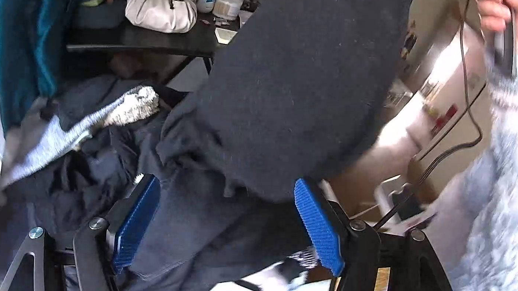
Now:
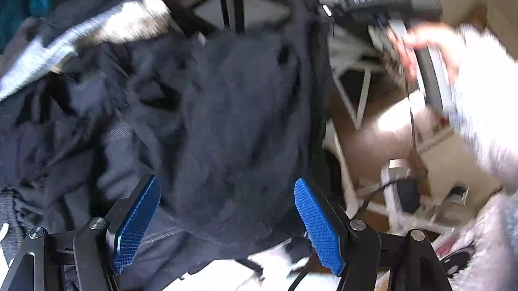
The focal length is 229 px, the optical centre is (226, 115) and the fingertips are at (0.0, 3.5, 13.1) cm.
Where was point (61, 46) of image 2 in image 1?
[79, 131]
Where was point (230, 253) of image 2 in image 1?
[228, 276]
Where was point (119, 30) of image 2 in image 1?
[122, 115]
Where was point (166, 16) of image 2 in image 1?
[155, 99]
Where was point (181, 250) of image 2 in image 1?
[190, 275]
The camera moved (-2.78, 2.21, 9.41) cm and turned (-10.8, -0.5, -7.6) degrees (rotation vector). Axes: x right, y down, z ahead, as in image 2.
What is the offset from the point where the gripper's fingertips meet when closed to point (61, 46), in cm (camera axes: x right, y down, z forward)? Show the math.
In image 1: (79, 131)
Lens distortion: too large to triangulate
Depth by eye ≈ 23.2 cm
Right of the camera ≈ -21.6 cm
Down from the camera ≈ -9.2 cm
Offset = (right, down, depth) − fingertips = (-21.6, -9.2, 23.2) − (0.0, 3.5, 13.1) = (-21.6, -12.7, 10.1) cm
Is that point where the fingertips would close? no
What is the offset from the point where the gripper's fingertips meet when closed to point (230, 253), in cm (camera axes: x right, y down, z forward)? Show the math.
In image 1: (228, 276)
Lens distortion: too large to triangulate
Depth by eye ≈ 22.2 cm
Right of the camera ≈ 0.5 cm
Down from the camera ≈ 15.3 cm
Offset = (right, down, depth) − fingertips = (0.5, 15.3, 22.2) − (0.0, 3.5, 13.1) = (0.5, 11.8, 9.1) cm
Is that point where the fingertips would close? no
